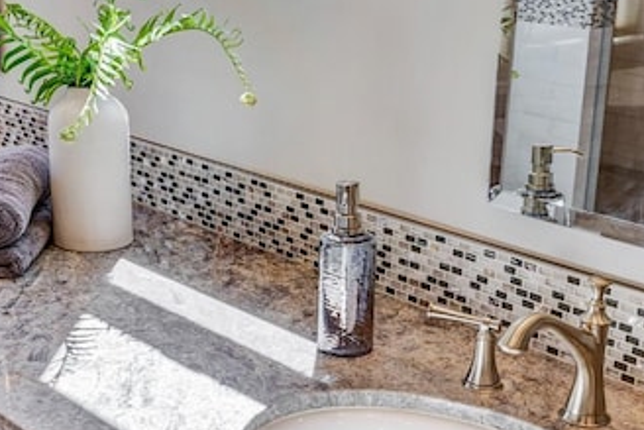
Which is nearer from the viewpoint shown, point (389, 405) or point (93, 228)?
point (389, 405)

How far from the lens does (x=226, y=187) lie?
189cm

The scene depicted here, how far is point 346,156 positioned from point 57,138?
427mm

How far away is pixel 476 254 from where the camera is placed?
5.06 feet

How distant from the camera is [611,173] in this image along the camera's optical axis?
138 cm

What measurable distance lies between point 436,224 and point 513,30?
0.28 m

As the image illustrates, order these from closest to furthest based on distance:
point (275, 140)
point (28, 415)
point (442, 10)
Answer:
point (28, 415) → point (442, 10) → point (275, 140)

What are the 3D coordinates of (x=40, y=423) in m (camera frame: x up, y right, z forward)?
(-0.21, -0.29, 1.24)

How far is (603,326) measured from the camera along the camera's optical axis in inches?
50.8

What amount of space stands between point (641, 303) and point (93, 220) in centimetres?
81

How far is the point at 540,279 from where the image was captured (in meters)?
1.47

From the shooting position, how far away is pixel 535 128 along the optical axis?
146 centimetres

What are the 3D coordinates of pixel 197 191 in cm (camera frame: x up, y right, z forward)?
(4, -20, 195)

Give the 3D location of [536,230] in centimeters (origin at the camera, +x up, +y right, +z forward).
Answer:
(-2, 25, 148)

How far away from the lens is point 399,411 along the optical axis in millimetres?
1338

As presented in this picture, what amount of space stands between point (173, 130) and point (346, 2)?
0.45m

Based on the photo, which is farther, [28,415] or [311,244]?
[311,244]

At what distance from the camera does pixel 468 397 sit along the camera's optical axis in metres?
1.33

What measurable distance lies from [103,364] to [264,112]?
56cm

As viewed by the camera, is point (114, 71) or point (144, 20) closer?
point (114, 71)

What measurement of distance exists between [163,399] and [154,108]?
0.81m

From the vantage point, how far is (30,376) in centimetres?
136

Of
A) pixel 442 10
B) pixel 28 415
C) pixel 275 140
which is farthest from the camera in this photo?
pixel 275 140
